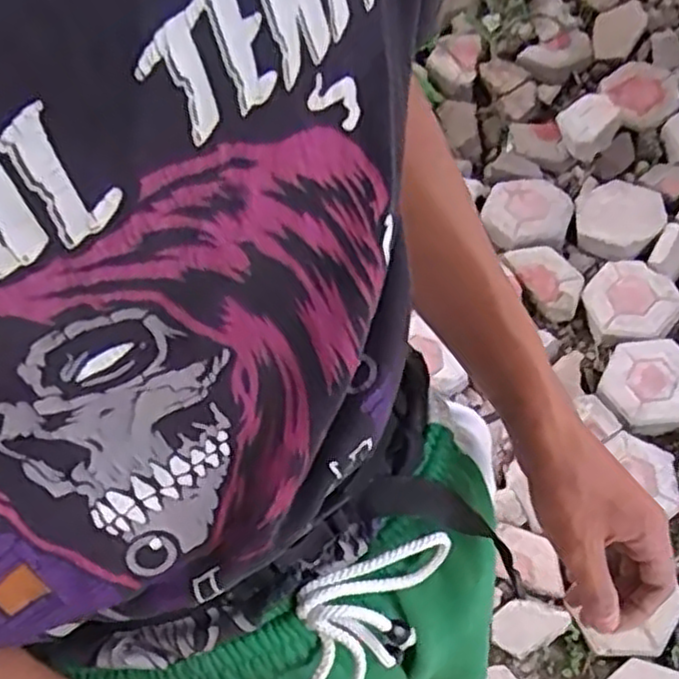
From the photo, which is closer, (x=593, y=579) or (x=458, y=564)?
(x=593, y=579)

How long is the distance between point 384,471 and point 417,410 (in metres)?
0.041

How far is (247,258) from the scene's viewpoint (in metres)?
0.260

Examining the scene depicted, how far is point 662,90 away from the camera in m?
1.780

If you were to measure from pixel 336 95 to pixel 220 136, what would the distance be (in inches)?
1.68

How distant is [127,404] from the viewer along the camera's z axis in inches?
11.00

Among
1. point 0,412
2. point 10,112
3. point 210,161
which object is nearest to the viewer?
point 10,112

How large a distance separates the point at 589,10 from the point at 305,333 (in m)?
1.932

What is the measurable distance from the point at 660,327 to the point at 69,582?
142.6cm

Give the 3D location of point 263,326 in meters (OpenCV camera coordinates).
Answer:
(-0.026, -0.003, 0.288)

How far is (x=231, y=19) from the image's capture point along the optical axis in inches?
8.19

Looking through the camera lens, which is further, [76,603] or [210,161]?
[76,603]

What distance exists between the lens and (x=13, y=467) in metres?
0.279

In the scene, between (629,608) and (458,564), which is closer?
(629,608)

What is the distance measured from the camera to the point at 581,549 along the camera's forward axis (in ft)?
1.231

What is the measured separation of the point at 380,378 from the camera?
1.070ft

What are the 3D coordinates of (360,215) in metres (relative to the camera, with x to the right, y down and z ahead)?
(0.010, -0.041, 0.274)

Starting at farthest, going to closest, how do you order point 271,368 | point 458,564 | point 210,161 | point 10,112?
1. point 458,564
2. point 271,368
3. point 210,161
4. point 10,112

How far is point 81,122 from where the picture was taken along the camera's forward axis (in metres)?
0.199

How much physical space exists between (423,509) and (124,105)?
0.262 meters

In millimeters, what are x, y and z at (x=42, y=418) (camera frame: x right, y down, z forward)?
(-96, 29, 268)

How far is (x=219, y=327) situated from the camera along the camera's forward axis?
277 millimetres

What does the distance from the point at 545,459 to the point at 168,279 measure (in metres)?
0.230
